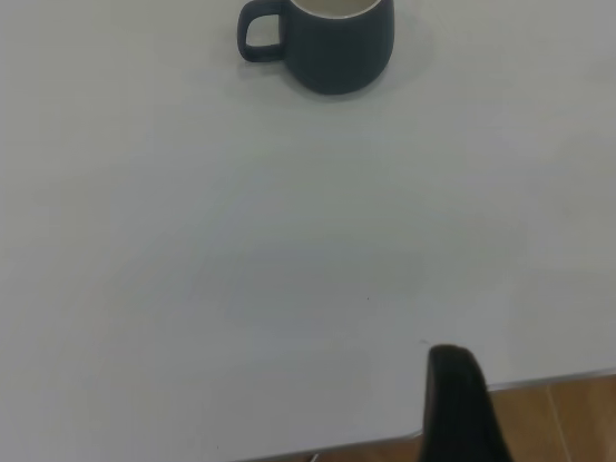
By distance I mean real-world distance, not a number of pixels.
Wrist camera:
The vector from pixel <215, 387> to pixel <588, 102> has a length of 379 mm.
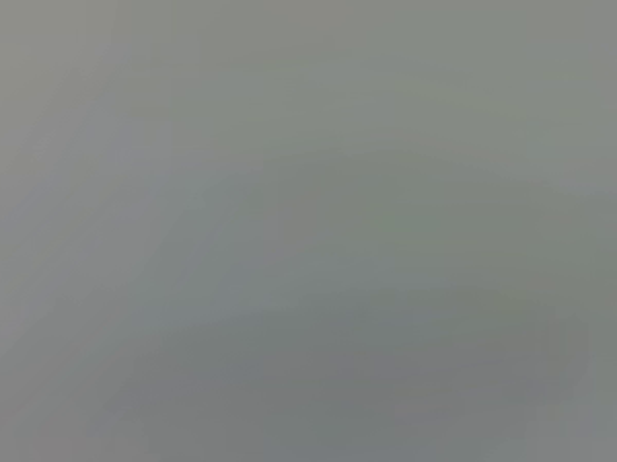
The vector from pixel <474, 218> to pixel <210, 311> has a length of 119 mm.
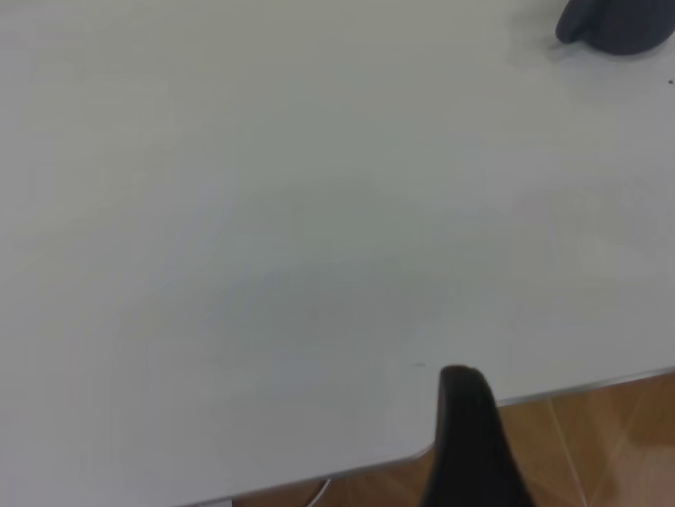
The vector from pixel <413, 398> to pixel <293, 105> has a length of 283 mm.
